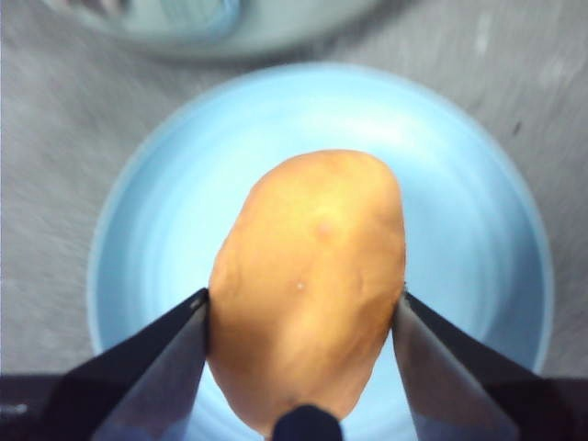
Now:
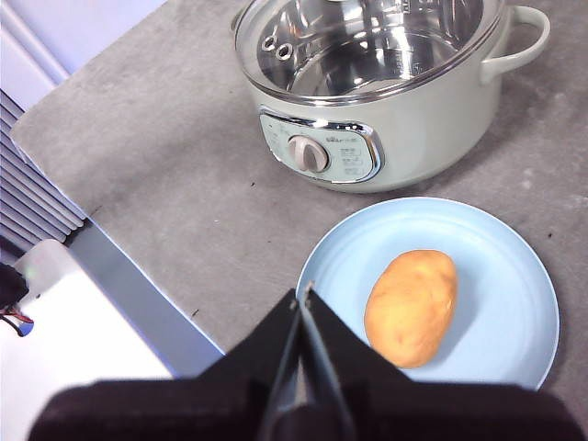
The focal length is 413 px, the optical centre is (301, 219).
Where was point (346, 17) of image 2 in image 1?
out of view
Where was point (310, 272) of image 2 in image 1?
[122, 218]
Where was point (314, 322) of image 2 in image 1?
on the gripper
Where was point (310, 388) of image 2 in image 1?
on the gripper
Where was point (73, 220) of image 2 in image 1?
out of view
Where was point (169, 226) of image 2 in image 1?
out of view
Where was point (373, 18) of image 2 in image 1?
out of view
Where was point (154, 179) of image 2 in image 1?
out of view
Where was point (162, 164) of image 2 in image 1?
out of view
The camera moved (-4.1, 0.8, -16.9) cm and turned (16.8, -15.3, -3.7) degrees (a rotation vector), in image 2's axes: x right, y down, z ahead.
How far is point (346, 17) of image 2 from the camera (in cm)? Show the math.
In image 1: out of view, so can't triangulate
Estimated depth: about 44.4 cm
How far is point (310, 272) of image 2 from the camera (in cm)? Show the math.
In image 1: (122, 218)
Lens distortion: small
Corrected for the turn = (122, 218) rotated by (-16.8, 15.3, 3.7) degrees = (235, 331)
Parallax in x = 235 - 310 = -75 px
Pixels from centre = 235 - 301 = -66 px
Depth = (focal length * move right - pixels from centre * move ahead) / parallax = (413 * (-4.1) - (-66) * (-16.9)) / (-75) = (-1693.3 - 1115.4) / (-75) = -2808.7 / (-75) = 37.4 cm
